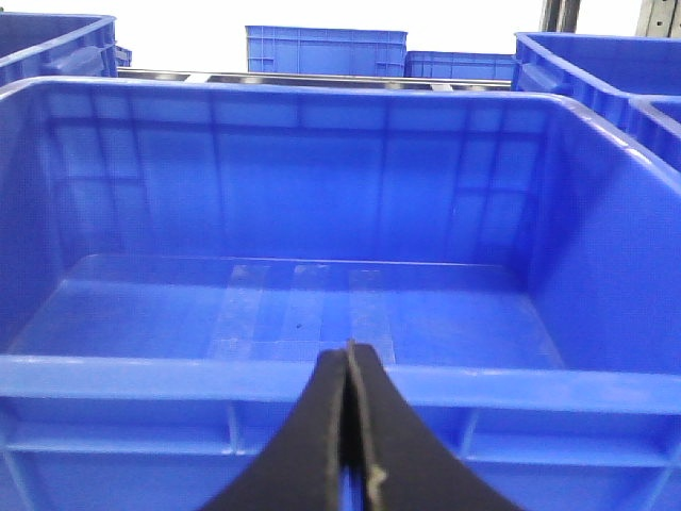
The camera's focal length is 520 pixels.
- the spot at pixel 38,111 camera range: 15.1 inches
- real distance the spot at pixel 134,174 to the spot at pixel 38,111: 3.1 inches
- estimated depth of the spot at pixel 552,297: 15.3 inches
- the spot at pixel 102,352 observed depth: 14.1 inches
